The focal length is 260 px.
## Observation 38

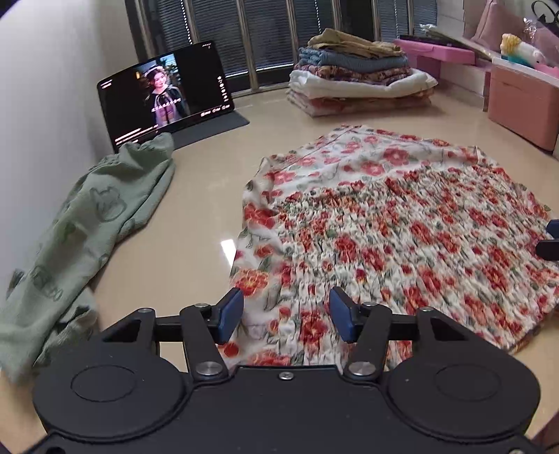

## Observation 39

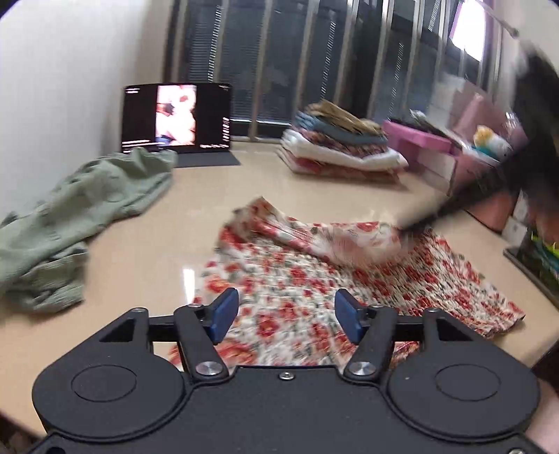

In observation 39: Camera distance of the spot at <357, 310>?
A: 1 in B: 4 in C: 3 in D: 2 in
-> B
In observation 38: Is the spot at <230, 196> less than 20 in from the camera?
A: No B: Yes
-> B
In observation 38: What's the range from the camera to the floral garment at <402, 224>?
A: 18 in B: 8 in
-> B
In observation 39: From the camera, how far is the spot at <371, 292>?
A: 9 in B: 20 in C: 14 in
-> A
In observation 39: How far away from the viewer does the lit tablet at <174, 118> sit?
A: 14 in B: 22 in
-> B
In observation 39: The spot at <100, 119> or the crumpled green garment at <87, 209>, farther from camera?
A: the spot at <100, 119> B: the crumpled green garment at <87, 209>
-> A
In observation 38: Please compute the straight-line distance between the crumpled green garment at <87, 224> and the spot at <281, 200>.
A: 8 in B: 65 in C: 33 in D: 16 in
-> A
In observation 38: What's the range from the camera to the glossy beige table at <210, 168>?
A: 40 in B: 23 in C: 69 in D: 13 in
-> D
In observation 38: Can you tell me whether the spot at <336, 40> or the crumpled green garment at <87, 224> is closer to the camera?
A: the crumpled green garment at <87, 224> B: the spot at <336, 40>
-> A
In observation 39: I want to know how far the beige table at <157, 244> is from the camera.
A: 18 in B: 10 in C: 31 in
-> B
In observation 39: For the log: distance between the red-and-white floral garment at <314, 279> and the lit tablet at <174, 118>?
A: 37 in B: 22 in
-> B
